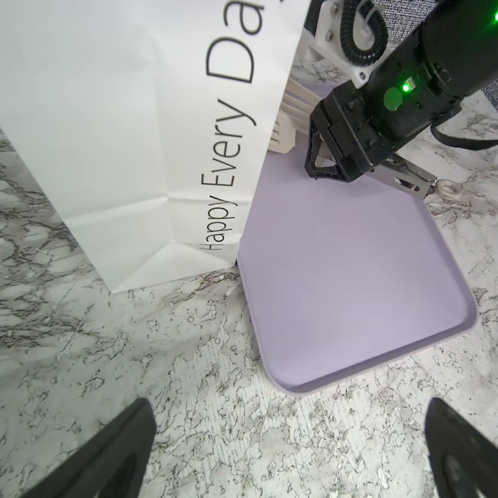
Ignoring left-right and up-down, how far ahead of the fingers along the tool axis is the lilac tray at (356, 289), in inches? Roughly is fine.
8 in ahead.
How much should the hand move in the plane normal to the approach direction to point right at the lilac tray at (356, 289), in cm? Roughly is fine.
Go 8 cm right and 8 cm down.
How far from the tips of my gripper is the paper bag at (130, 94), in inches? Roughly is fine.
5 in away.
